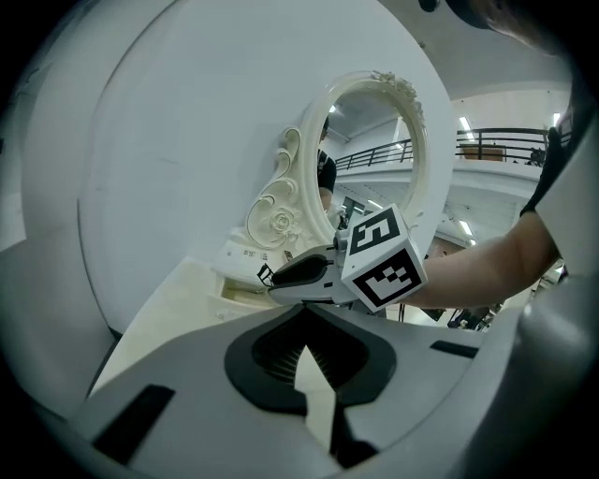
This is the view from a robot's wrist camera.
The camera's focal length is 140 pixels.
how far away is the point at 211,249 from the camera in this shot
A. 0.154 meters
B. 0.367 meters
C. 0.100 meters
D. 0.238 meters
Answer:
B.
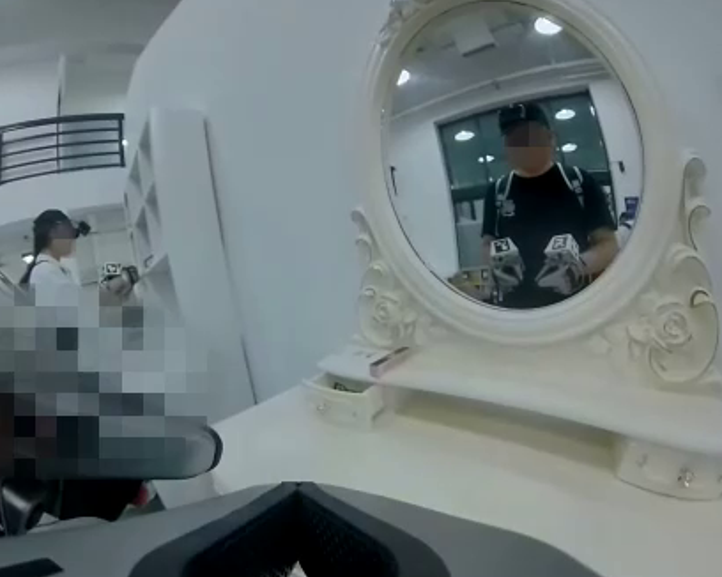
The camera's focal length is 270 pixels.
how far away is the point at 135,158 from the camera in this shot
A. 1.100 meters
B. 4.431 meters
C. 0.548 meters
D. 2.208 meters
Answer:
A.
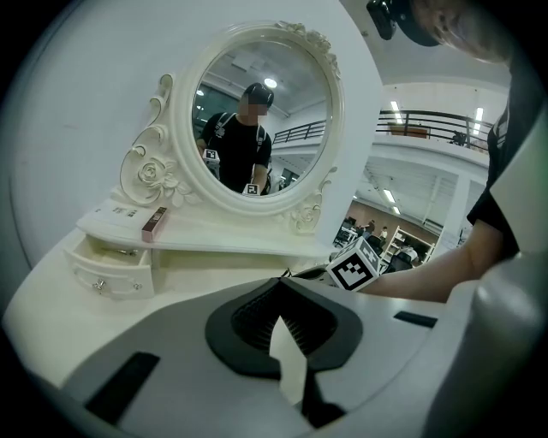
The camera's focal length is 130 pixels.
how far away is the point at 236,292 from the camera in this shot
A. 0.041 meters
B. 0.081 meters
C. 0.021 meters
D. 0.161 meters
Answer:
B.
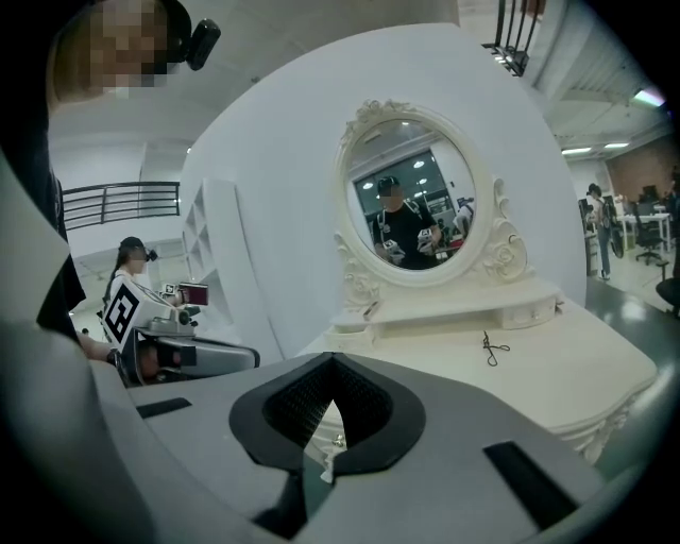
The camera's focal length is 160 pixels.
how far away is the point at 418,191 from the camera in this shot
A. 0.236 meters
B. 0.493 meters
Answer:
B.
